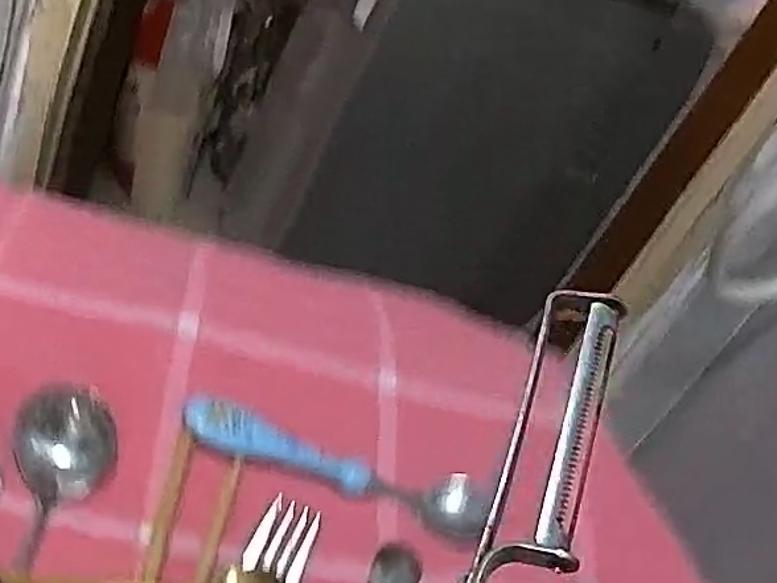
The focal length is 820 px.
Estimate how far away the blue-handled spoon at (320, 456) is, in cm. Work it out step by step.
Physical size ≈ 14.2 cm
Edge pixels: (186, 405), (484, 519)
Size in the image = √((484 - 186)² + (519 - 405)²) = 319 px
Distance = focal length × physical size / size in the image = 820 × 14.2 / 319 = 36.5 cm
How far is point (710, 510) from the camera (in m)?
0.951
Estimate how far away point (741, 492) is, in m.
0.911
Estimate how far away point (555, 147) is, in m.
1.186
